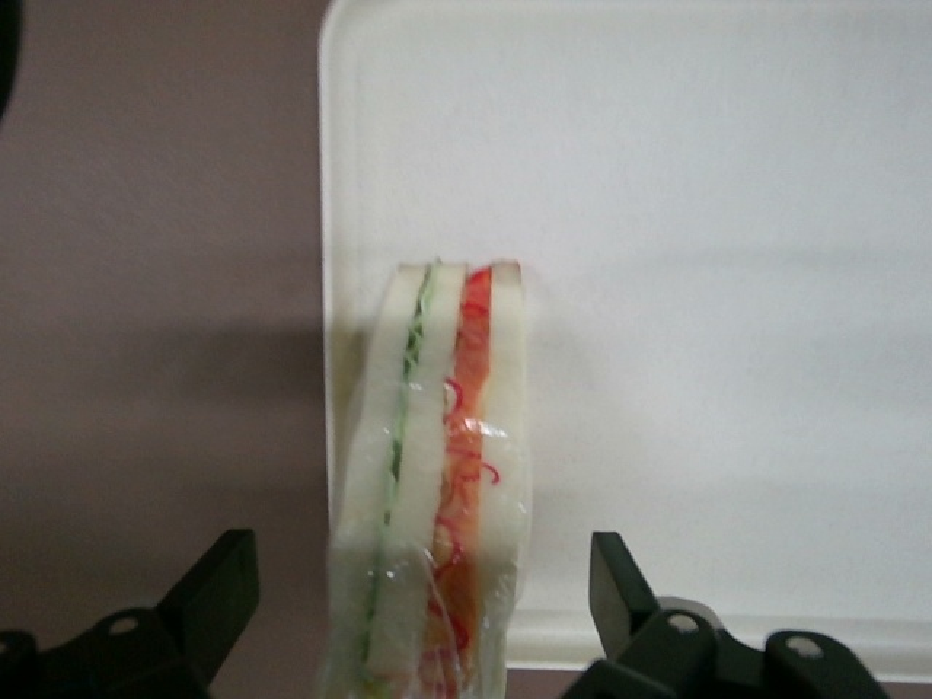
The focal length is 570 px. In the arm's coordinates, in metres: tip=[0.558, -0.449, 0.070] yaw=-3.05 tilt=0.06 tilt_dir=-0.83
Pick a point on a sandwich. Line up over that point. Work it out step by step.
Sandwich: pixel (437, 479)
Going straight down, the gripper lands at: (427, 537)
Error right in the picture ≈ 0.003 m
Error up in the picture ≈ 0.019 m
Picture right, in the arm's axes = (cos(yaw), sin(yaw)) = (cos(-3.05), sin(-3.05)) = (-0.996, -0.091)
Picture up, in the arm's axes = (-sin(yaw), cos(yaw)) = (0.091, -0.996)
Move = error right × picture right + error up × picture up = 0.003 × (-0.996, -0.091) + 0.019 × (0.091, -0.996) = (-0.001, -0.019) m
Target = tip + move = (0.558, -0.449) + (-0.001, -0.019) = (0.557, -0.468) m
Length of the move = √((-0.001)² + (-0.019)²) = 0.019 m
Lined up before moving (within 0.02 m)? 0.019 < 0.02, so yes
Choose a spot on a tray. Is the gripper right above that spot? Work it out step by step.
Tray: pixel (699, 293)
Going straight down, the gripper lands at: (427, 537)
Error right in the picture ≈ 0.099 m
Error up in the picture ≈ 0.069 m
Picture right, in the arm's axes = (cos(yaw), sin(yaw)) = (cos(-3.05), sin(-3.05)) = (-0.996, -0.091)
Picture up, in the arm's axes = (-sin(yaw), cos(yaw)) = (0.091, -0.996)
Move = error right × picture right + error up × picture up = 0.099 × (-0.996, -0.091) + 0.069 × (0.091, -0.996) = (-0.092, -0.078) m
Target = tip + move = (0.558, -0.449) + (-0.092, -0.078) = (0.466, -0.527) m
Length of the move = √((-0.092)² + (-0.078)²) = 0.121 m
Lined up (within 0.02 m)? 0.121 ≥ 0.02, so no
